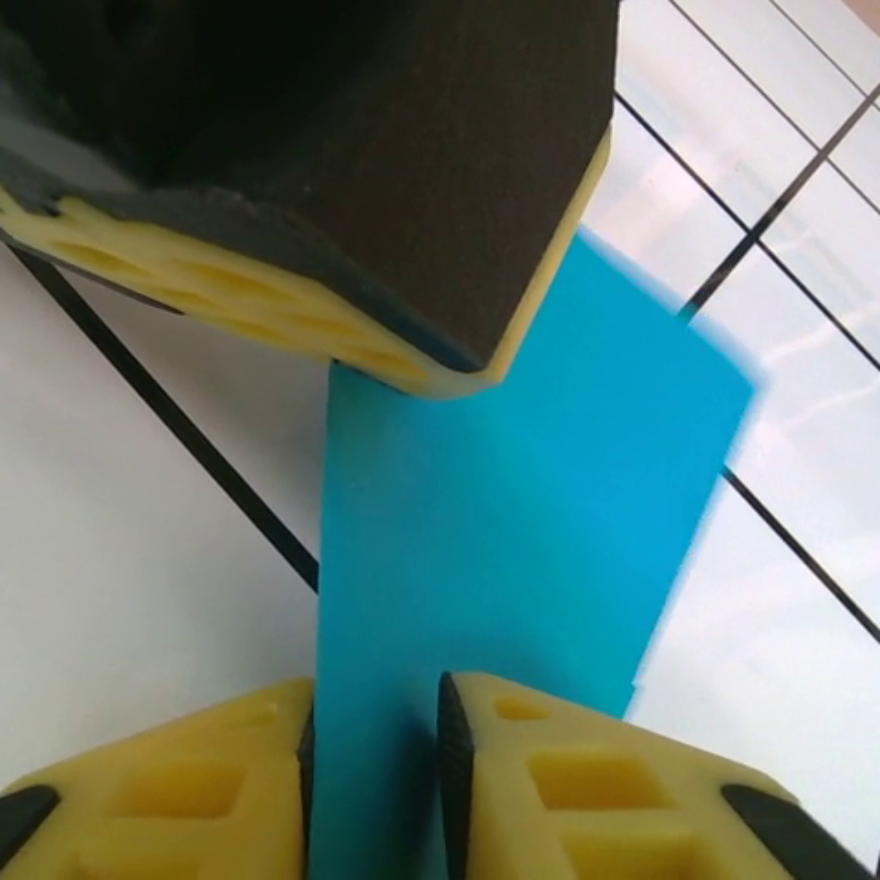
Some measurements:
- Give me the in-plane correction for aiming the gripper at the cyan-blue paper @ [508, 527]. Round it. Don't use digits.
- one inch right, zero inches up
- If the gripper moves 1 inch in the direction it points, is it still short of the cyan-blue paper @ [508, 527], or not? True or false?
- true
